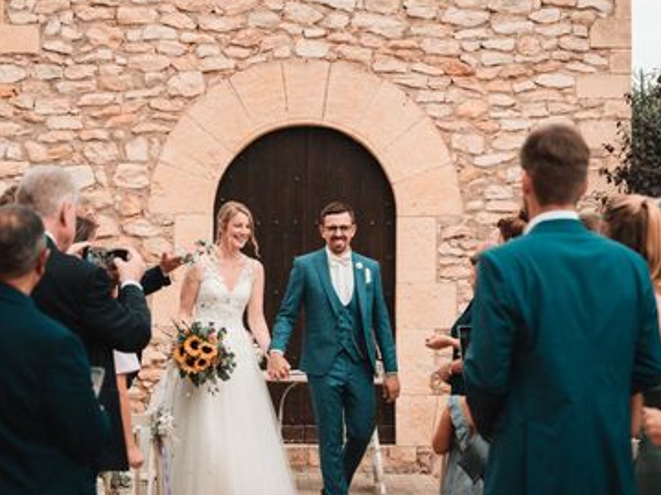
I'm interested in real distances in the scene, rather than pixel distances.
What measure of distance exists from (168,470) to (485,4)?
5.14m

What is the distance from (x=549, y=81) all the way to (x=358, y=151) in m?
1.68

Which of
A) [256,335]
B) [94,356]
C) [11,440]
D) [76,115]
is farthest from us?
[76,115]

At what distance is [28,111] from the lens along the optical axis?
12530 millimetres

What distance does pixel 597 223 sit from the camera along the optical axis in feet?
21.5

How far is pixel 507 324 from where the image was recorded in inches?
172

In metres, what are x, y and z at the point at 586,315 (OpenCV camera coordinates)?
(0.73, 0.19, 4.42)

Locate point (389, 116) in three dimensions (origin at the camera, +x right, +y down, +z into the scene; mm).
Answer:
(484, -1073, 12647)

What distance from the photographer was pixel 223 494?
30.2ft

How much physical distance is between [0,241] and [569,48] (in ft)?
29.5

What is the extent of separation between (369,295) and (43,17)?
453cm

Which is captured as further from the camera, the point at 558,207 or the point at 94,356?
the point at 94,356

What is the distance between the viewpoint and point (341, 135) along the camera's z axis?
12.8 meters

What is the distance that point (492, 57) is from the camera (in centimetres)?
1262

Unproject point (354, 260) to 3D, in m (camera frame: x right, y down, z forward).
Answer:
(0.15, 0.08, 9.70)

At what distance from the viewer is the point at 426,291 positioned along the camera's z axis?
493 inches

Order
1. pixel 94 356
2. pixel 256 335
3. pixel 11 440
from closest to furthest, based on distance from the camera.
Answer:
pixel 11 440, pixel 94 356, pixel 256 335

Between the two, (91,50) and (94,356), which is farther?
(91,50)

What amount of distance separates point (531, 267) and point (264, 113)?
839 centimetres

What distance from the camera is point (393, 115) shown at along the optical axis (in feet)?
41.5

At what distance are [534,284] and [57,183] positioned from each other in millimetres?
1962

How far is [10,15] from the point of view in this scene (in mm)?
12553

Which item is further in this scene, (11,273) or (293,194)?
(293,194)
